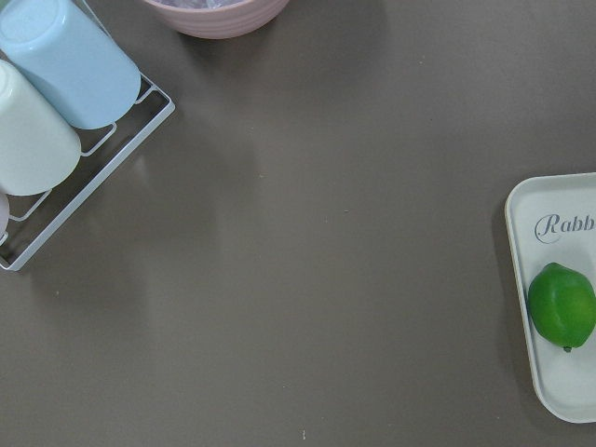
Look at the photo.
Query: Can you tell how far point (239, 77) is from the camera in inches?
Result: 17.5 in
Query: Looking at this photo, what's the depth of point (543, 124) in inches?
Result: 17.0 in
Query: Tell me how far into the scene point (283, 267) sits, measured from the camera. In inches, please.
Result: 16.1 in
Query: the depth at point (315, 109) in inches?
Result: 17.2 in
